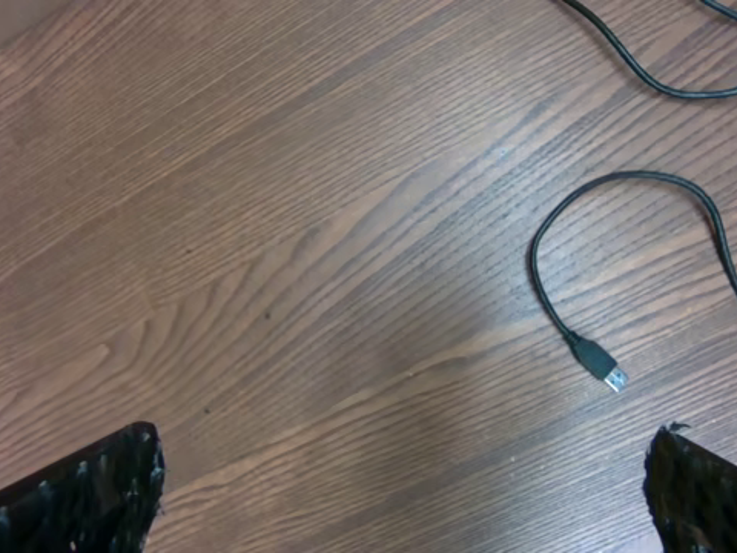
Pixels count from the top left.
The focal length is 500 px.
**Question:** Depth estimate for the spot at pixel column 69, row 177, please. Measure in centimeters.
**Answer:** Looking through the camera, the spot at pixel column 69, row 177 is about 41.0 centimeters away.

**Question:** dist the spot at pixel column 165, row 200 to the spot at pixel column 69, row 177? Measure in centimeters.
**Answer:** Taking depth into account, the spot at pixel column 165, row 200 and the spot at pixel column 69, row 177 are 8.5 centimeters apart.

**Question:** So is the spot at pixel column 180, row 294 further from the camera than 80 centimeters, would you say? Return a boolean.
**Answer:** false

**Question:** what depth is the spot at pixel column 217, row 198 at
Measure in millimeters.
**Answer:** From where the picture was taken, the spot at pixel column 217, row 198 is about 381 millimeters away.

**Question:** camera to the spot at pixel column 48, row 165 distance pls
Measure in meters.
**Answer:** From where the picture was taken, the spot at pixel column 48, row 165 is about 0.415 meters away.

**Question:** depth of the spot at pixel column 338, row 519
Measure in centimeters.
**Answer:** The spot at pixel column 338, row 519 lies at roughly 35.1 centimeters from the camera.

